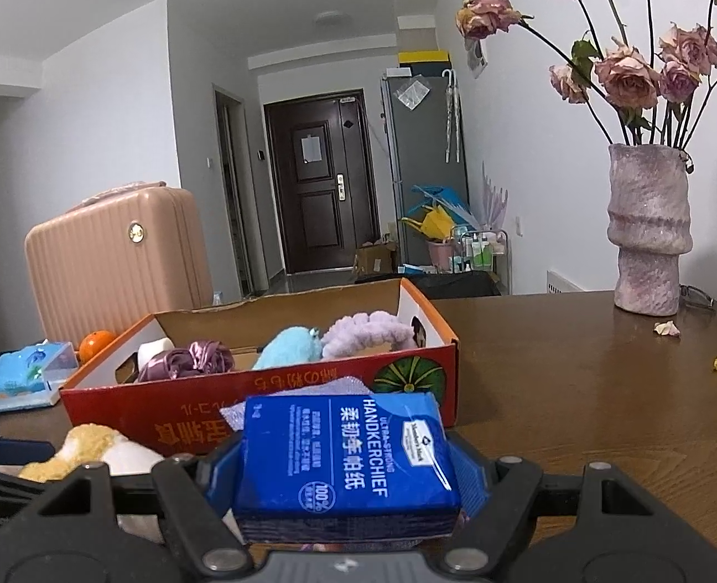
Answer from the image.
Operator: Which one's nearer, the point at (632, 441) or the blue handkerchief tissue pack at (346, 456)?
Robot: The blue handkerchief tissue pack at (346, 456).
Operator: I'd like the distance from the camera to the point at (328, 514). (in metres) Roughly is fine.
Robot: Around 0.1 m.
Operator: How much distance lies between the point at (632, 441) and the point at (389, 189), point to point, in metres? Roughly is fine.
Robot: Around 4.7 m.
